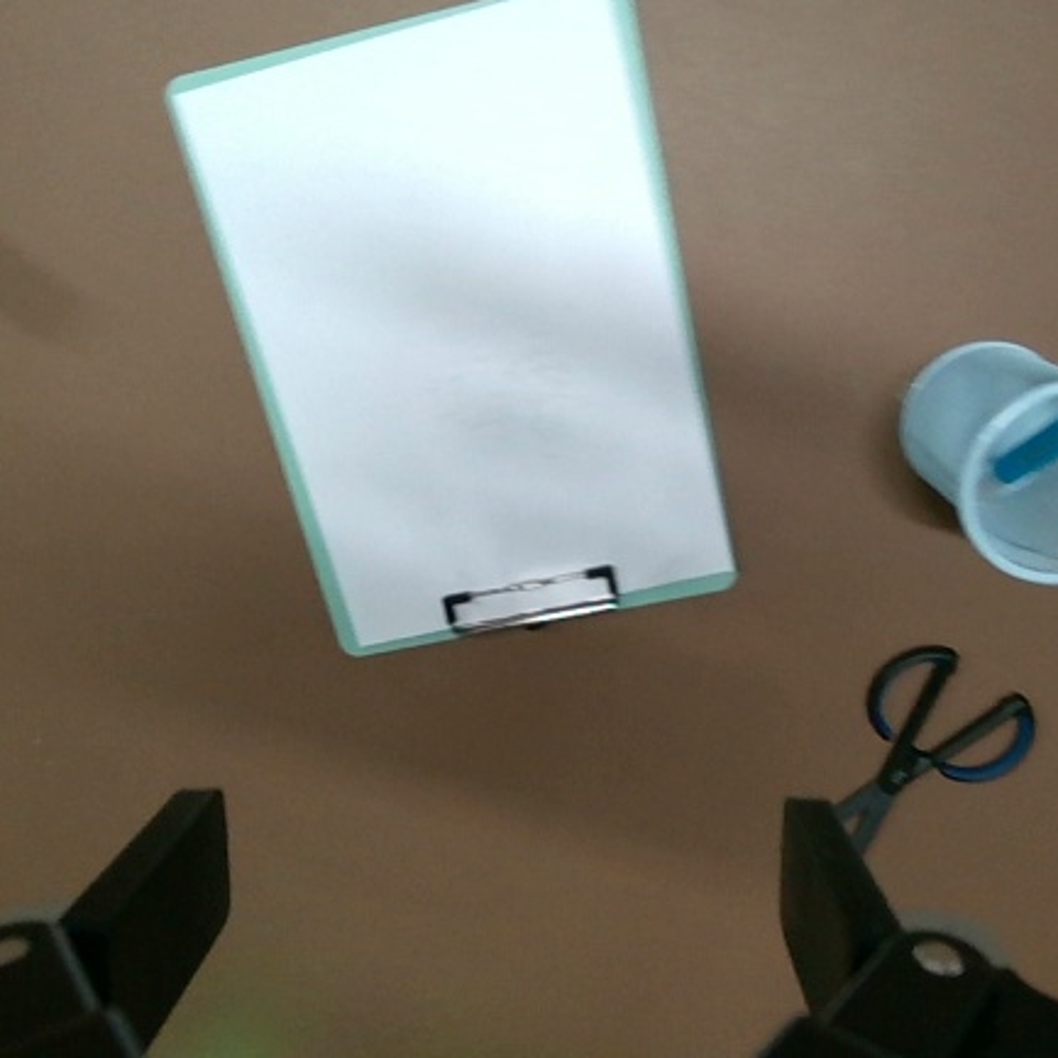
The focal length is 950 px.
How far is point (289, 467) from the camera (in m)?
0.501
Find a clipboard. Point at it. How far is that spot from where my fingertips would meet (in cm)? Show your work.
Where the fingertips would meet: pixel (513, 820), depth ≈ 16.4 cm
Clipboard: pixel (436, 208), depth ≈ 45.8 cm
Ahead = object depth − fingertip depth = 45.8 − 16.4 = 29.4 cm
Right of the fingertips ≈ -5.7 cm
Down from the fingertips ≈ -18.9 cm
Straight-line distance = √(ahead² + right² + down²) = √(29.4² + (-5.7)² + (-18.9)²) = 35.4 cm
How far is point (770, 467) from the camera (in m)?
0.492
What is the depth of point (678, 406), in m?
0.481
